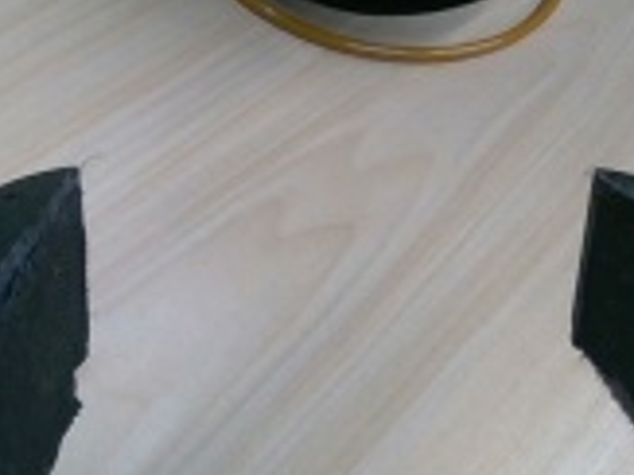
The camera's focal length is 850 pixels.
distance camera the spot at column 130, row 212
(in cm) 25.3 cm
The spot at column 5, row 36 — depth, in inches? 11.0 in
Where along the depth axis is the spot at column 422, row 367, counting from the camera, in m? 0.244 m
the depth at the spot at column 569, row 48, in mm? 328 mm
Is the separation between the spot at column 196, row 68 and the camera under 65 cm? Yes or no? Yes
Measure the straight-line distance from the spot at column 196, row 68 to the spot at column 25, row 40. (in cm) 6.0 cm
